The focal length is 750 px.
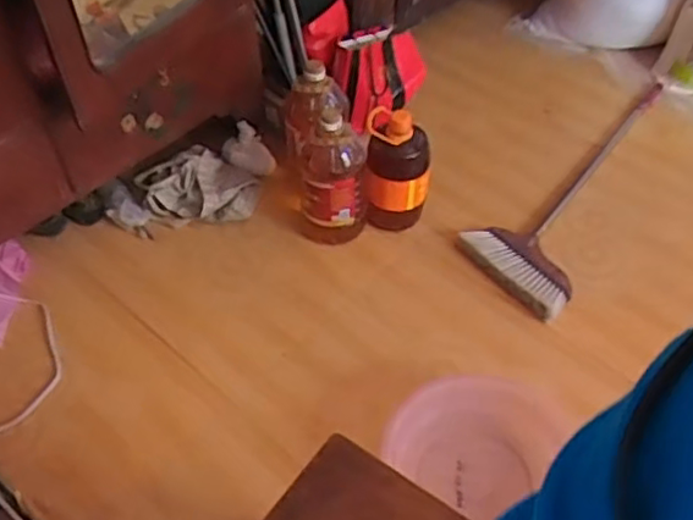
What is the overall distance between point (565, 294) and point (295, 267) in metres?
0.62

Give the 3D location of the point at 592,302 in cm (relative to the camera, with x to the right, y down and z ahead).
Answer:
(55.0, 9.4, 168.8)

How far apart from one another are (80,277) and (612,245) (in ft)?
4.12

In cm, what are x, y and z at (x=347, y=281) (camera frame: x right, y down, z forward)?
(0.3, 5.1, 178.4)

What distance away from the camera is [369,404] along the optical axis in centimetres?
157.9

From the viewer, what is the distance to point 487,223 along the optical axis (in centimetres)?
184.9

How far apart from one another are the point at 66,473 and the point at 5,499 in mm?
242

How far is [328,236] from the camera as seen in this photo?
184.6 centimetres

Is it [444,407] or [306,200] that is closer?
[444,407]

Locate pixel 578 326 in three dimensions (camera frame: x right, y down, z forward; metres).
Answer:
(0.507, 0.145, 1.645)

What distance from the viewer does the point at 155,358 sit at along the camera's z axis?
65.44 inches

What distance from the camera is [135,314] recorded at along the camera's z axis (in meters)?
1.73

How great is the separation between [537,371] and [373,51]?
0.97 m

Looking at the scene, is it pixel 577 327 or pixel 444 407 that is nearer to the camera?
pixel 444 407

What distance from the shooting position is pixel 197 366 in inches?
64.48

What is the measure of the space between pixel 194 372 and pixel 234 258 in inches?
12.13

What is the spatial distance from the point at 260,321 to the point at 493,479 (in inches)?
23.95

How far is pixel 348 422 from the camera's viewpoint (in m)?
1.55

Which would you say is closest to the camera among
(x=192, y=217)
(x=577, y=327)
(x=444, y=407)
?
(x=444, y=407)

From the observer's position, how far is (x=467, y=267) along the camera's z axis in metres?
1.76

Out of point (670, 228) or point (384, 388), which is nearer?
point (384, 388)

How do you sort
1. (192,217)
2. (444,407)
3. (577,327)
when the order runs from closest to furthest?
(444,407)
(577,327)
(192,217)

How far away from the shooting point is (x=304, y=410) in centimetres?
156.6
